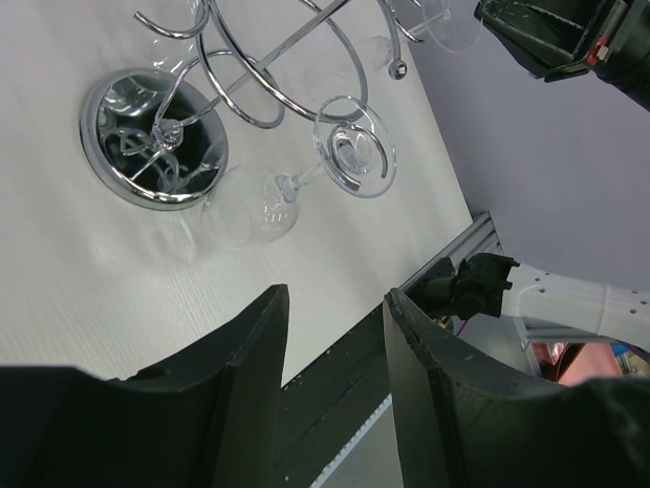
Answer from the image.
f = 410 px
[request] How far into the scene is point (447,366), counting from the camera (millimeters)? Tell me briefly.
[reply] Point (447,366) has a depth from the camera of 78 millimeters.
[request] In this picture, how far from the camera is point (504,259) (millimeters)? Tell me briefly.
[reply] Point (504,259) sits 587 millimeters from the camera.
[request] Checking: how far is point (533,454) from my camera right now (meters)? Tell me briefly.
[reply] The distance between the lens and point (533,454) is 0.044 meters.
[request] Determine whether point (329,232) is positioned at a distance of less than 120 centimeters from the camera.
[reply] yep
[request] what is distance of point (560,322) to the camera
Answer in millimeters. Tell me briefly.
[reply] Looking through the camera, point (560,322) is about 528 millimeters away.
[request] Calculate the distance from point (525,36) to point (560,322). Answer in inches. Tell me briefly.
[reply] Measured point to point, point (525,36) and point (560,322) are 14.9 inches apart.
